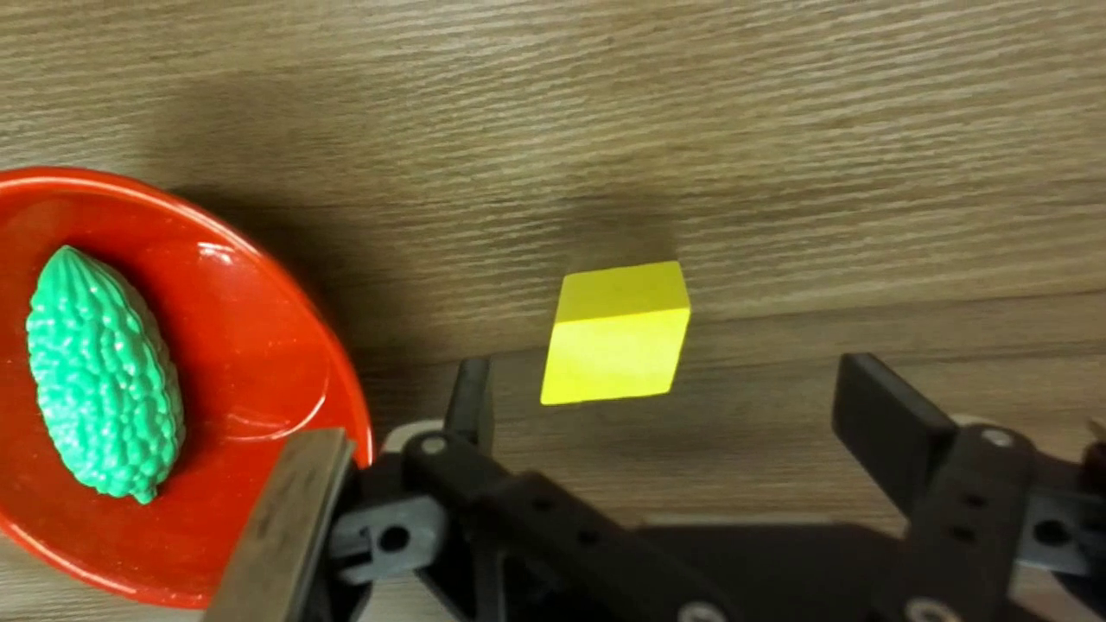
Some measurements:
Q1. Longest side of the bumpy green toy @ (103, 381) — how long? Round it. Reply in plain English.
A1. I'd say 10 centimeters.

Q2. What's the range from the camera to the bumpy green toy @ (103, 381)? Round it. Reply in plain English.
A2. That's 21 centimeters.

